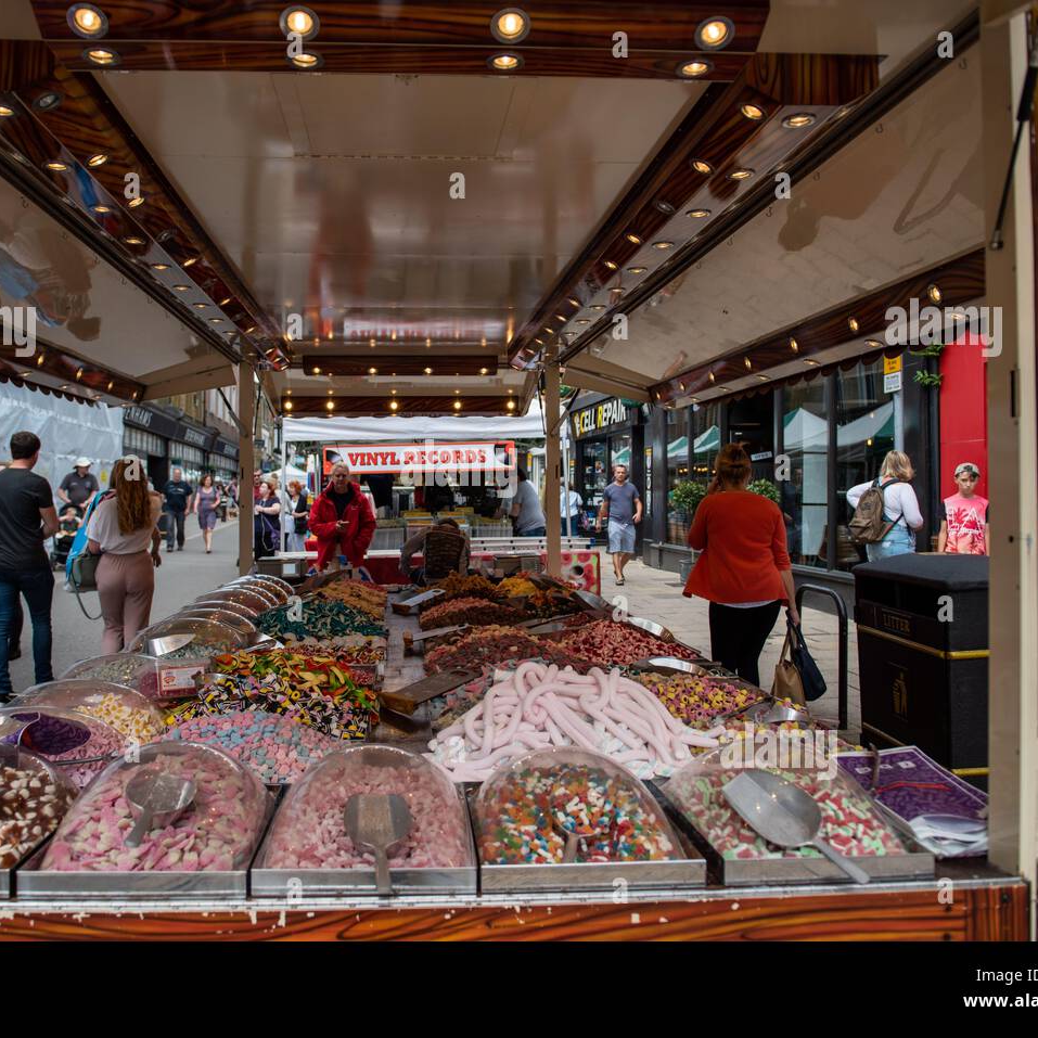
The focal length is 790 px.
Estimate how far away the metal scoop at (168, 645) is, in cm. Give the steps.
Endpoints: (149, 648), (193, 639)
Physical span ≈ 21.4 cm
Span in the image = sqrt((193 - 149)^2 + (648 - 639)^2) = 45 px
Distance = focal length * physical span / span in the image = 790 * 21.4 / 45 = 375.7 cm
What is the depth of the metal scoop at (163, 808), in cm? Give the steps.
Endpoints: (141, 769), (141, 843)
Physical span ≈ 16.8 cm
Span in the image = 843 - 769 = 74 px
Distance = focal length * physical span / span in the image = 790 * 16.8 / 74 = 179.4 cm
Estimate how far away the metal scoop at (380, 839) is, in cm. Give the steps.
Endpoints: (379, 792), (379, 894)
Physical span ≈ 22.9 cm
Span in the image = 894 - 792 = 102 px
Distance = focal length * physical span / span in the image = 790 * 22.9 / 102 = 177.4 cm
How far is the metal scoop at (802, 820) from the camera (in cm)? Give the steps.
Endpoints: (722, 787), (869, 876)
Physical span ≈ 39.0 cm
Span in the image = sqrt((869 - 722)^2 + (876 - 787)^2) = 172 px
Distance = focal length * physical span / span in the image = 790 * 39.0 / 172 = 179.1 cm
